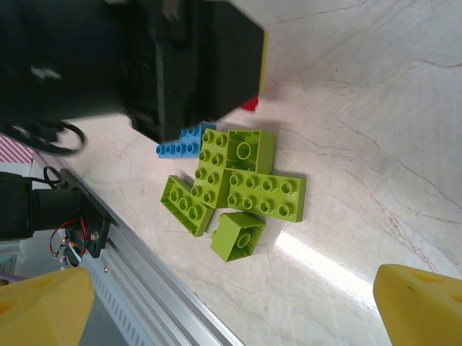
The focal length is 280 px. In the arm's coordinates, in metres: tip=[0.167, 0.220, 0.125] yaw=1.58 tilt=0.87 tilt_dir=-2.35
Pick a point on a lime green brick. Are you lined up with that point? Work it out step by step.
Lime green brick: at (236, 236)
Going straight down, the gripper lands at: (349, 242)
Error right in the image ≈ -0.068 m
Error up in the image ≈ 0.004 m
Image right, in the arm's axes = (cos(yaw), sin(yaw)) = (cos(1.58), sin(1.58)) = (-0.009, 1.000)
Image up, in the arm's axes = (-sin(yaw), cos(yaw)) = (-1.000, -0.009)
Move = error right × image right + error up × image up = -0.068 × (-0.009, 1.000) + 0.004 × (-1.000, -0.009) = (-0.003, -0.068) m
Target = tip + move = (0.167, 0.220) + (-0.003, -0.068) = (0.164, 0.152) m
Distance to move = √((-0.003)² + (-0.068)²) = 0.068 m
Lined up (within 0.02 m)? 0.068 ≥ 0.02, so no
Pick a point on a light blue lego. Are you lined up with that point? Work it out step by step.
Light blue lego: at (186, 147)
Going straight down, the gripper lands at: (349, 242)
Error right in the image ≈ -0.130 m
Error up in the image ≈ 0.078 m
Image right, in the arm's axes = (cos(yaw), sin(yaw)) = (cos(1.58), sin(1.58)) = (-0.009, 1.000)
Image up, in the arm's axes = (-sin(yaw), cos(yaw)) = (-1.000, -0.009)
Move = error right × image right + error up × image up = -0.130 × (-0.009, 1.000) + 0.078 × (-1.000, -0.009) = (-0.077, -0.131) m
Target = tip + move = (0.167, 0.220) + (-0.077, -0.131) = (0.090, 0.089) m
Distance to move = √((-0.077)² + (-0.131)²) = 0.152 m
Lined up (within 0.02 m)? 0.152 ≥ 0.02, so no
